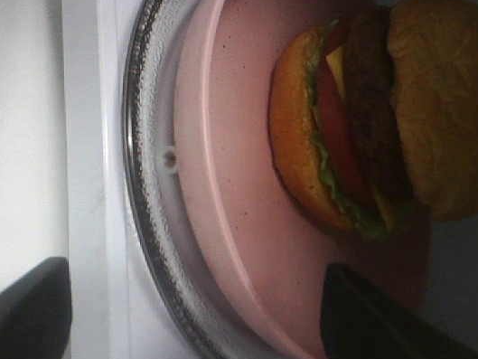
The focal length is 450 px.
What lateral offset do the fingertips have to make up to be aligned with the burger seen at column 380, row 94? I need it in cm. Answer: 7.3 cm right
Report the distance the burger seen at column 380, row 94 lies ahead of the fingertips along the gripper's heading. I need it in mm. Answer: 78 mm
